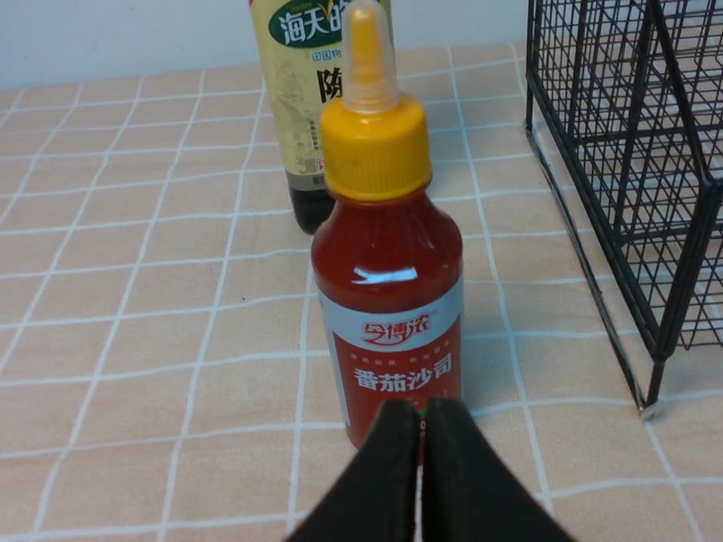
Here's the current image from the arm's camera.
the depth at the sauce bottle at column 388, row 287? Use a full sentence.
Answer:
The sauce bottle at column 388, row 287 is at a depth of 19.7cm.
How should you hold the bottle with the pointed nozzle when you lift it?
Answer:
Gently around its body, keeping it upright
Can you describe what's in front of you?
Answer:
A red bottle with a yellow cap and a pointed nozzle stands on a tan tiled surface with pale lines. Behind it is another bottle with a pale label and a green logo, its top out of view. A black wire mesh basket or rack is on the right, and a dark gripper shows at the bottom edge.
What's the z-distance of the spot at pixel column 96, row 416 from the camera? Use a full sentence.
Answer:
The estimated depth of the spot at pixel column 96, row 416 from the camera is 30.3cm.
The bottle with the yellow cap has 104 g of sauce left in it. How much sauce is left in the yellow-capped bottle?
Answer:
104 g
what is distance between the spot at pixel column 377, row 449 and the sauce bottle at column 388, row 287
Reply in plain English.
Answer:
Straight-line distance, the spot at pixel column 377, row 449 to the sauce bottle at column 388, row 287: 10.5cm.
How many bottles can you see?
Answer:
Two
